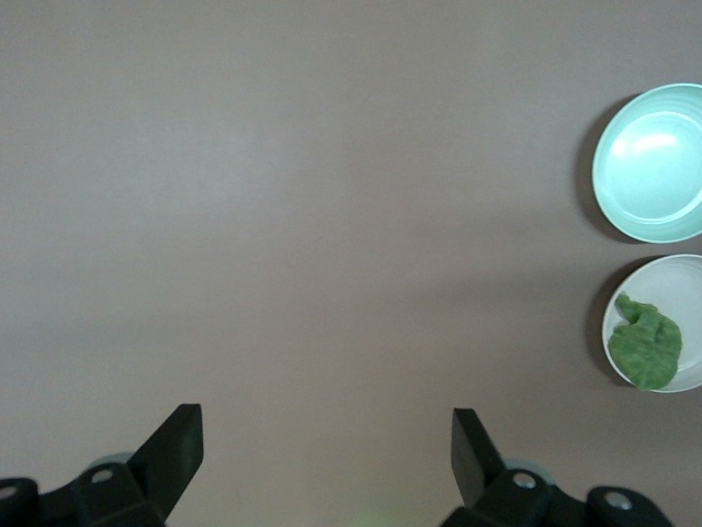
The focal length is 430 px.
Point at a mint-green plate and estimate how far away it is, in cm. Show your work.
Position in the image: (647, 165)
Edges: (647, 91), (647, 240)
Size in the image = 240 − 91 = 149 px
Actual size ≈ 18.8 cm
Depth = focal length × actual size ÷ size in the image = 430 × 18.8 ÷ 149 = 54.3 cm
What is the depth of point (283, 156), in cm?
56.6
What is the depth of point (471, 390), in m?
0.625
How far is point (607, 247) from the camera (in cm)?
58.4
